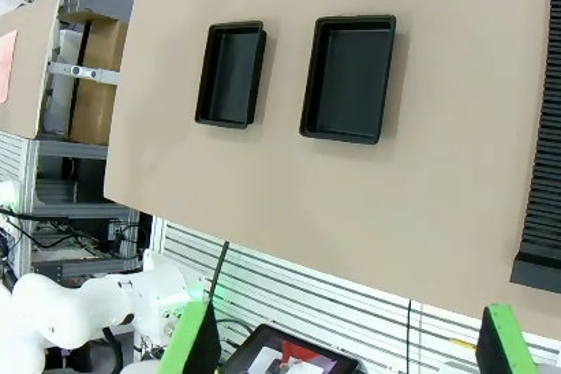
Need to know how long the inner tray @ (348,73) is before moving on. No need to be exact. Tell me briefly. The longest visible dimension of the inner tray @ (348,73) is 7 inches.
